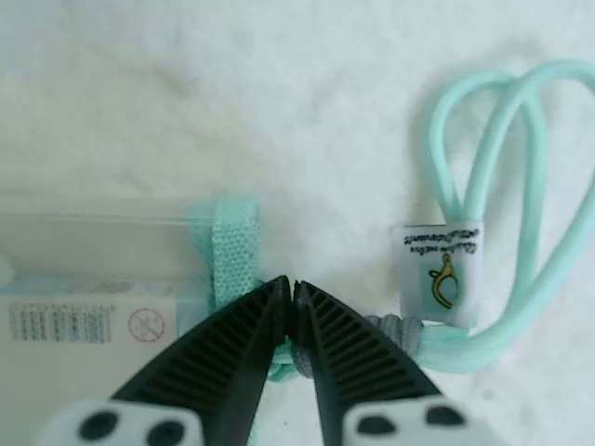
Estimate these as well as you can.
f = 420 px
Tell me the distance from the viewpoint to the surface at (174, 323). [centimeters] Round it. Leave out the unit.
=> 13
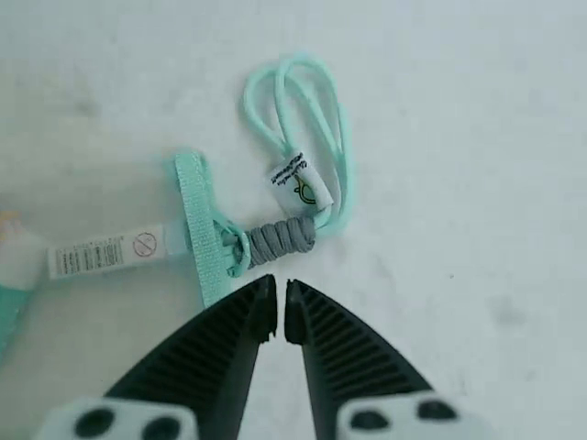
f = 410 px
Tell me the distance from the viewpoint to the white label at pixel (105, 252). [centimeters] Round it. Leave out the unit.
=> 20
